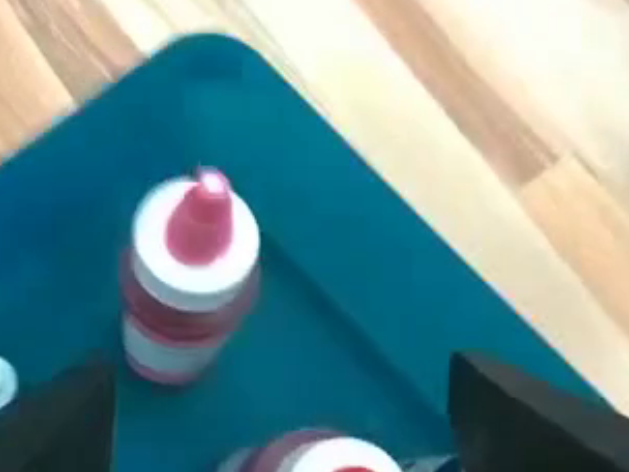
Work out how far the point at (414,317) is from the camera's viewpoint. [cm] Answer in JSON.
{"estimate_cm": 22.6}

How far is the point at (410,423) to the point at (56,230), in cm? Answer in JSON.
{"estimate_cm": 14.2}

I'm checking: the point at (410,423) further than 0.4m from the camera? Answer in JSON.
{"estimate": false}

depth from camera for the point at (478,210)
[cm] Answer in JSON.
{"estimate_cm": 28.6}

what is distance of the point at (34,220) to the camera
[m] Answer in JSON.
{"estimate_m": 0.203}

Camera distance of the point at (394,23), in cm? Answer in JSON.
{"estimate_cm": 31.0}

